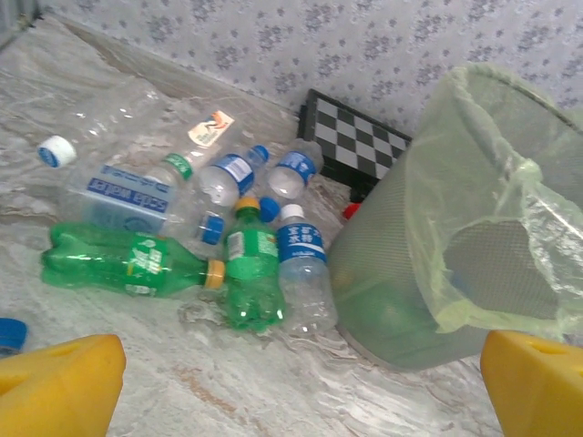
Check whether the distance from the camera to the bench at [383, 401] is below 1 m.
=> Yes
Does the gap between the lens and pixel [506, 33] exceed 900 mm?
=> No
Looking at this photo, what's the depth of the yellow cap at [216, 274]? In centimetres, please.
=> 36.7 cm
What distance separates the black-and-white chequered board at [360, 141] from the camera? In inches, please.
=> 25.6 in
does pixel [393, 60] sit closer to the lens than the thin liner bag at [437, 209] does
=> No
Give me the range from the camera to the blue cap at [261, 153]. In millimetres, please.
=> 515 mm
